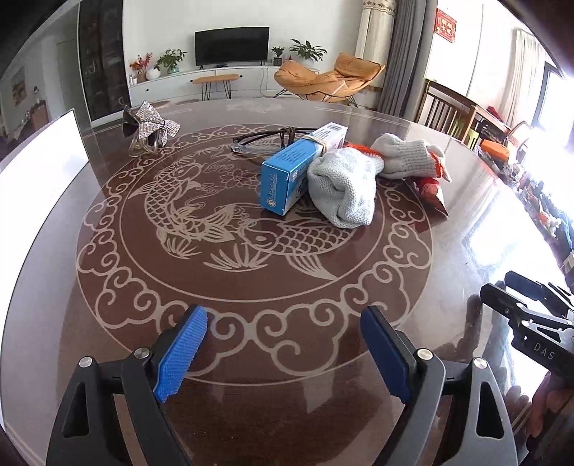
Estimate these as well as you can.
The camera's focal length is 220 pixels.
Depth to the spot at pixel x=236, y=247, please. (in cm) 14.9 cm
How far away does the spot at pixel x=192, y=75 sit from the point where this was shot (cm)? 181.3 cm
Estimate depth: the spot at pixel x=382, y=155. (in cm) 19.9 cm
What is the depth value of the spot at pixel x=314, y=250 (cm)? 15.2 cm
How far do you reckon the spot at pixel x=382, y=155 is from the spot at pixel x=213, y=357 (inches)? 9.1 in
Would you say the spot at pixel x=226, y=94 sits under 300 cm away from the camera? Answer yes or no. Yes
